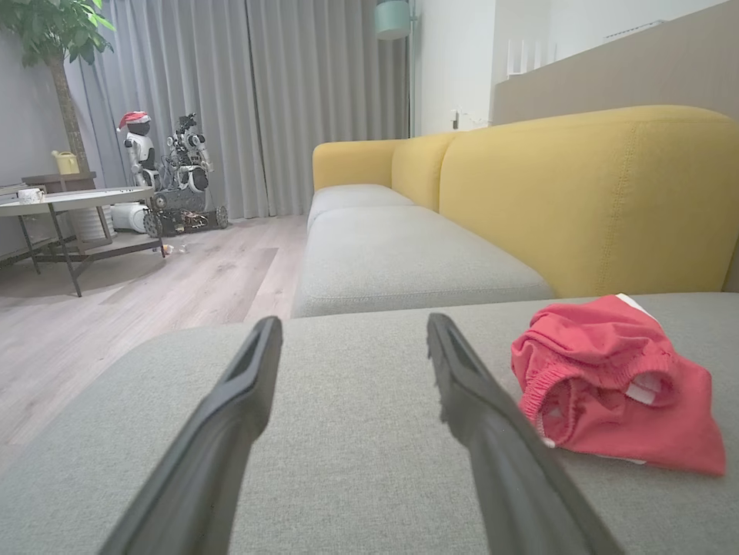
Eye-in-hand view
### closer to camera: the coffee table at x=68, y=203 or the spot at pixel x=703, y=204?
the spot at pixel x=703, y=204

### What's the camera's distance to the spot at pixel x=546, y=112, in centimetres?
~147.9 cm

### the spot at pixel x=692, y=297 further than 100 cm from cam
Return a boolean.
false

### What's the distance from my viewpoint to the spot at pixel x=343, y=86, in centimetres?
~356.2 cm

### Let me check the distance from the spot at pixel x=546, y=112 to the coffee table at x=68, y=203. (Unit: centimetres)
~209.4 cm

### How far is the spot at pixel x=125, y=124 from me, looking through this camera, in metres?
~3.150 m

